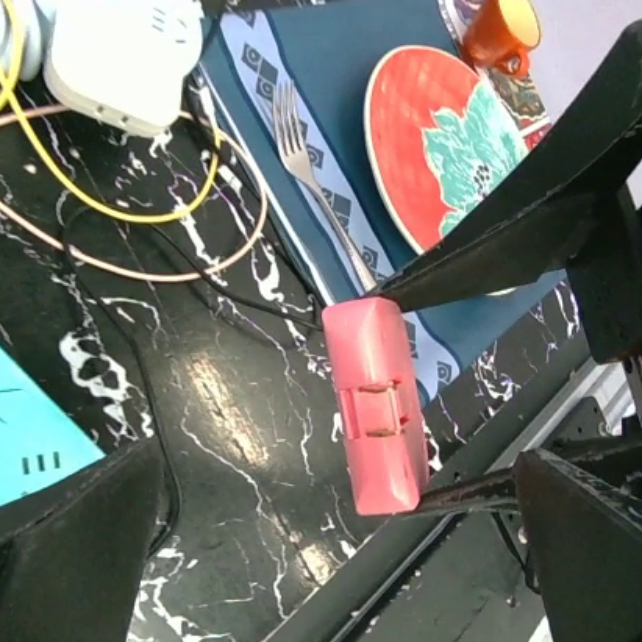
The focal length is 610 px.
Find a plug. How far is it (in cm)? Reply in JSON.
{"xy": [377, 403], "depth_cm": 17.2}
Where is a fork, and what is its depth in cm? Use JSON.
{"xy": [296, 158], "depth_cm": 43.0}
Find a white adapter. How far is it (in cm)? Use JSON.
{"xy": [121, 64], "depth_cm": 30.7}
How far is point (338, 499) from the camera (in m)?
0.402
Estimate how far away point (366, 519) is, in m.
0.413
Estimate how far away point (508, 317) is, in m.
0.546
